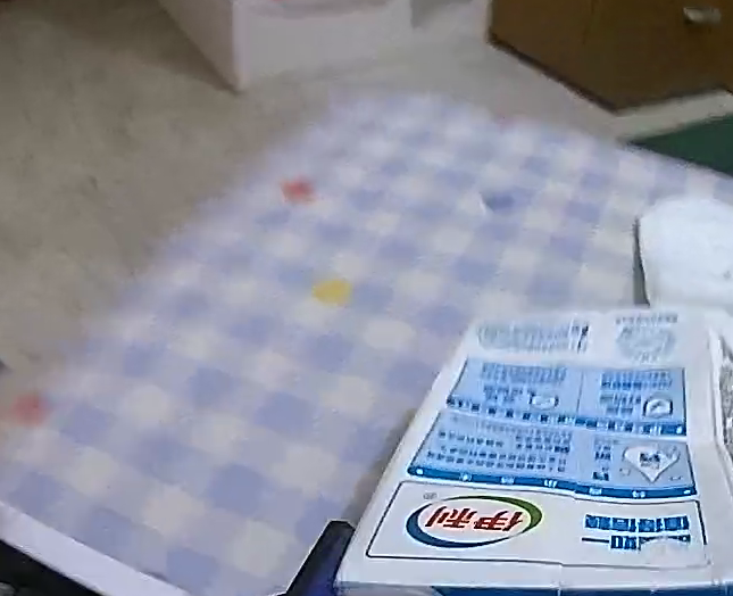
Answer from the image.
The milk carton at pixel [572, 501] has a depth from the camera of 0.11 meters.
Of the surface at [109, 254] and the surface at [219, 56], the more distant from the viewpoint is the surface at [219, 56].
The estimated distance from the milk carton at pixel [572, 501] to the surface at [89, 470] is 0.16 meters.
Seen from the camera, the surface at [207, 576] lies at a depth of 0.18 meters.
